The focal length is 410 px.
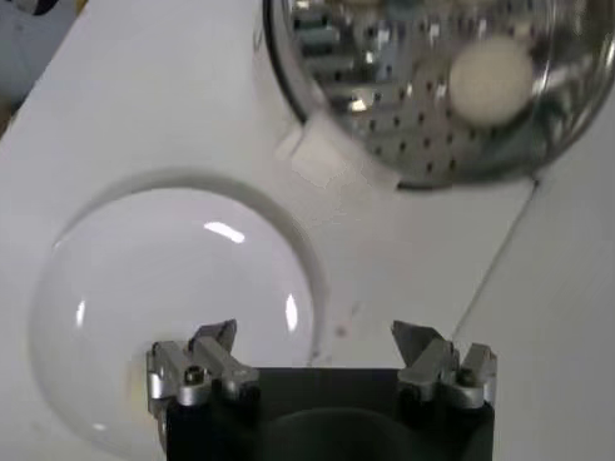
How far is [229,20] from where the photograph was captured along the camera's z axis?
469mm

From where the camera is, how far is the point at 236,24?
47.1 cm

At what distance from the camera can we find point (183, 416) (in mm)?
135

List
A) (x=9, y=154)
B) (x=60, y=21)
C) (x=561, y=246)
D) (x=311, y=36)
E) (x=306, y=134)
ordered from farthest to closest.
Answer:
(x=60, y=21) > (x=561, y=246) > (x=9, y=154) > (x=311, y=36) > (x=306, y=134)

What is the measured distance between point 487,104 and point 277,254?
0.27 metres

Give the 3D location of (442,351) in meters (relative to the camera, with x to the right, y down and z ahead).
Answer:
(0.057, 0.051, 0.174)

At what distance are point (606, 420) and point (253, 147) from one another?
438mm

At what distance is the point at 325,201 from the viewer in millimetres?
513

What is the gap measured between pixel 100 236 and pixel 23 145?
0.412ft

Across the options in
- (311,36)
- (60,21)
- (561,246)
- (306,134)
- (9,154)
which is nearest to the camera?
(306,134)

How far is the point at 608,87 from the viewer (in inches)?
13.25

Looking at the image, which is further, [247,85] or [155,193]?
[247,85]

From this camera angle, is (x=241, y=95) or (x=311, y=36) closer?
(x=311, y=36)

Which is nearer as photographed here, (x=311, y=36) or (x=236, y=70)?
(x=311, y=36)

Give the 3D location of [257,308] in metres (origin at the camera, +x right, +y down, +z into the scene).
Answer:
(-0.061, 0.095, 0.497)

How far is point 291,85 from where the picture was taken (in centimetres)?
32.5

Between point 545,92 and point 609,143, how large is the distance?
0.793 ft

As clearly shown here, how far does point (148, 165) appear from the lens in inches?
18.06

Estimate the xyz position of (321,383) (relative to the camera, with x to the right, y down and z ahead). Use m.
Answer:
(0.005, 0.058, 0.155)

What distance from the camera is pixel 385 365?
55.2 centimetres

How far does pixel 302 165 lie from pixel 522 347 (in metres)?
0.35

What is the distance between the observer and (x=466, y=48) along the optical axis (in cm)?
37.9

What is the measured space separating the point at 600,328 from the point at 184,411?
43.2cm
